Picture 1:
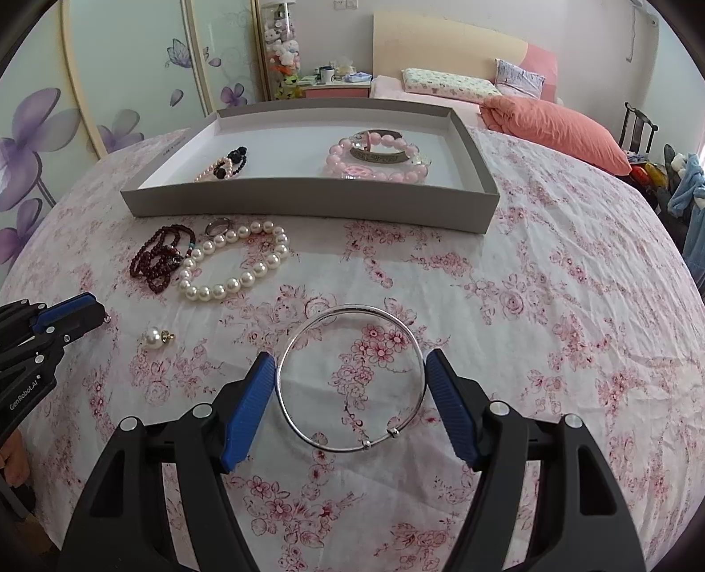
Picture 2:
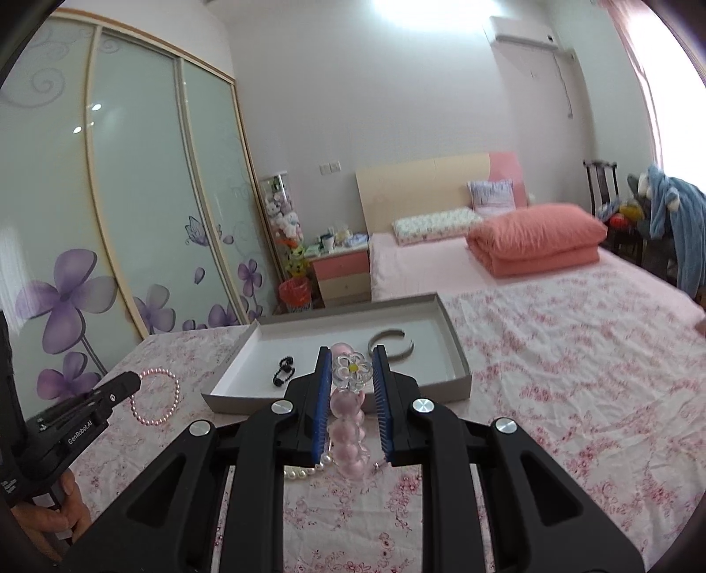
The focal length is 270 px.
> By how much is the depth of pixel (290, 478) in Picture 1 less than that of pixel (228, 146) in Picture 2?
171.3 cm
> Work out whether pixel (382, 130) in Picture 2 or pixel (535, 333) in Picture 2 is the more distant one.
pixel (382, 130) in Picture 2
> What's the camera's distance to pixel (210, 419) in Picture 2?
29.4 cm
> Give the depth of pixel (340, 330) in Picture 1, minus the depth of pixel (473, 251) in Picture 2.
-131.5 cm
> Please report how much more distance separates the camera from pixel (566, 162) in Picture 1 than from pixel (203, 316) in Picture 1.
13.9 cm
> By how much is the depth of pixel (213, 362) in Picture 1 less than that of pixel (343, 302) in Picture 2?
208.4 cm
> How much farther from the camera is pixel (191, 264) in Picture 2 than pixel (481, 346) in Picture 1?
120.7 cm
